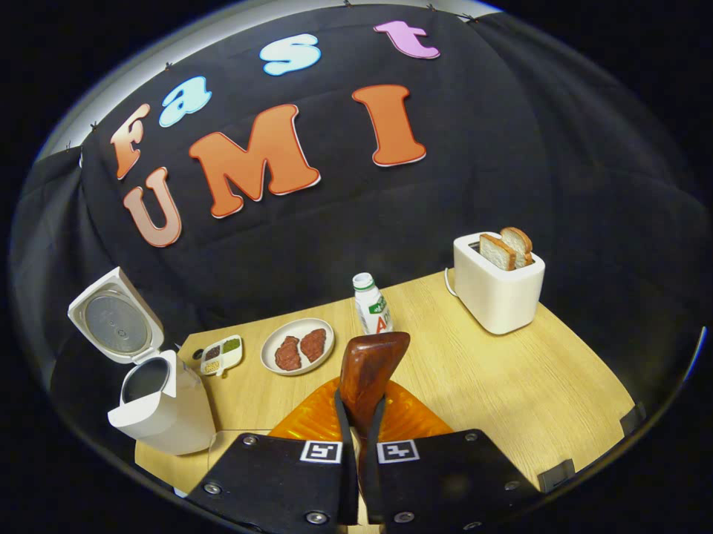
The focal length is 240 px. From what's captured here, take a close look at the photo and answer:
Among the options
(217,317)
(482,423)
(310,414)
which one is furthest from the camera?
(217,317)

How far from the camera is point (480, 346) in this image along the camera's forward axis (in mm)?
405

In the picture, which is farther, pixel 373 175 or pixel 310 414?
pixel 373 175

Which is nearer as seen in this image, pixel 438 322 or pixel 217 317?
pixel 438 322

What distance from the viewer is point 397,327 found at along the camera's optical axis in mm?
545

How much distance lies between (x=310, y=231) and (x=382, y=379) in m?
0.643

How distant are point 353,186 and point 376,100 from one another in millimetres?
312

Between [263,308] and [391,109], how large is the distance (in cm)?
85.9

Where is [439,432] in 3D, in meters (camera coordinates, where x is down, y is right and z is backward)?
(0.077, 0.034, -0.070)

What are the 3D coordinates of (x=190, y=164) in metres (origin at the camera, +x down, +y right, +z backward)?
(-0.372, -0.525, -0.545)

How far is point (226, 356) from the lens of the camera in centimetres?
57.5

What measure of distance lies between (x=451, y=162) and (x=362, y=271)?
1.592 feet

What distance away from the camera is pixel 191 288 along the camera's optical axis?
760 millimetres

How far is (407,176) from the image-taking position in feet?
2.067

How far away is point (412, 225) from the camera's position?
703mm

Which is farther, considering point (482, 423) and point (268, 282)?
point (268, 282)

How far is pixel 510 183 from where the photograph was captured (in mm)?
635

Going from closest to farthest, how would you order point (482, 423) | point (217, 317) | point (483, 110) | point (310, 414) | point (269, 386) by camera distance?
point (310, 414)
point (482, 423)
point (269, 386)
point (483, 110)
point (217, 317)

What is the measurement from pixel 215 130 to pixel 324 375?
0.820m

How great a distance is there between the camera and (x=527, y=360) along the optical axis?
0.322 metres

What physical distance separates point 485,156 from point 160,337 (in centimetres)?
108.1

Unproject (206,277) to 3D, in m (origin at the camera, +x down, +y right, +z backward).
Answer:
(0.039, -0.544, -0.740)

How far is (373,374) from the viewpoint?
89 millimetres
